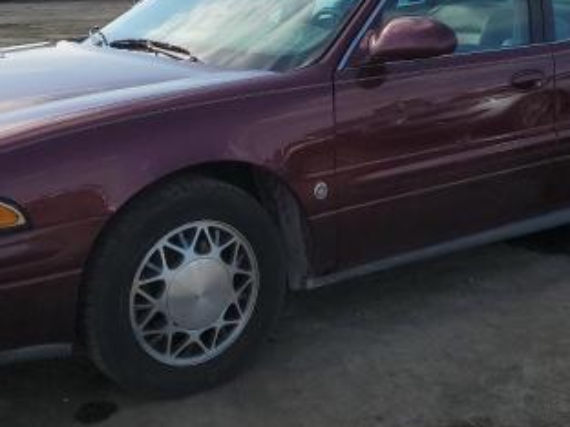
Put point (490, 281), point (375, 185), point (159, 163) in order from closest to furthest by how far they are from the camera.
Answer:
point (159, 163) → point (375, 185) → point (490, 281)

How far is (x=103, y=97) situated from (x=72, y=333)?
29.2 inches

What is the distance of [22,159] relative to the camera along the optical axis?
2.64 metres

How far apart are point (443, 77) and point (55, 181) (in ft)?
5.02

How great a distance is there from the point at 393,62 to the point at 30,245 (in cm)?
144

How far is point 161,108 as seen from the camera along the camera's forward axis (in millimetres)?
2904

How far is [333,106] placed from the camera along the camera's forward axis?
3.20m

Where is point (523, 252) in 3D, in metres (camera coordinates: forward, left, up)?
(4.43, -1.11, -0.18)

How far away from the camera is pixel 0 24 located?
16582mm

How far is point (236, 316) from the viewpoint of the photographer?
315 centimetres

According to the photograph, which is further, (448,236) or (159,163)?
(448,236)

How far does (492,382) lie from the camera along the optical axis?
3179 millimetres

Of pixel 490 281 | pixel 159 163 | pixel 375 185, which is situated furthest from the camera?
pixel 490 281

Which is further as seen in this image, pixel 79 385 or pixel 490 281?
pixel 490 281

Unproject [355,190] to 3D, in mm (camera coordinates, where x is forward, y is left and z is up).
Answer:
(3296, -245, 81)

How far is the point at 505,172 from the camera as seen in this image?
3.71 m

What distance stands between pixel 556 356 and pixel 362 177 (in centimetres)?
93

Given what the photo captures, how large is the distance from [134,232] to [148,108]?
0.39 meters

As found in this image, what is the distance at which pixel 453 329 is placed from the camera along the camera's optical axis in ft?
11.8

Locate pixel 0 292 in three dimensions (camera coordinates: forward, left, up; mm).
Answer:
(2632, 787, -219)

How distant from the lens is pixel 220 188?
9.78ft

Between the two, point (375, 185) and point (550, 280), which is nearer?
point (375, 185)

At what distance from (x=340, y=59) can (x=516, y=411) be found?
1291 millimetres
